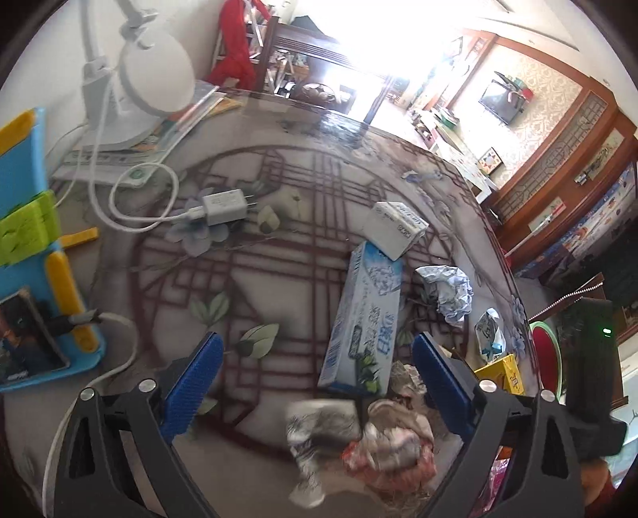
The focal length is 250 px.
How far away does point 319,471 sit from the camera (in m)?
0.12

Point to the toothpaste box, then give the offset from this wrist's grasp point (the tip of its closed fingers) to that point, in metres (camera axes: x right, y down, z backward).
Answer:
[365, 319], offset (0.039, 0.008, -0.070)

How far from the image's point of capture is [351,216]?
1.055ft

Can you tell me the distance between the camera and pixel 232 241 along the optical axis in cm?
23.9

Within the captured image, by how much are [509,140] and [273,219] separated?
317.9 centimetres

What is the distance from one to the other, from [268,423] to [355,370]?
0.08 meters

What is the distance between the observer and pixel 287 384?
186 millimetres

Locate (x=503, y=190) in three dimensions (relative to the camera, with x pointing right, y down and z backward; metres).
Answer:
(2.022, -0.853, -2.023)

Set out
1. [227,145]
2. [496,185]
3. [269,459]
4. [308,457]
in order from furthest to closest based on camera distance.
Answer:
[496,185]
[227,145]
[269,459]
[308,457]

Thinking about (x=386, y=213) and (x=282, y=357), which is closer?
(x=282, y=357)

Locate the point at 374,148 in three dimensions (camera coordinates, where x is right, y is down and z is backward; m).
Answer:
(0.119, -0.261, -0.476)

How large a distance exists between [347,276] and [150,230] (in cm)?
21.5

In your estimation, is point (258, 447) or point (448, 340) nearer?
point (258, 447)

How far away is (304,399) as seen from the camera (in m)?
0.18

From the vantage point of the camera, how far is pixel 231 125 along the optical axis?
35.4 cm

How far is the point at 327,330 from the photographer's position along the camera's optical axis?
0.23 meters

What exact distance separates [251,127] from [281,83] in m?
1.21

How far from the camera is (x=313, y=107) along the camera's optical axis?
1.658 feet
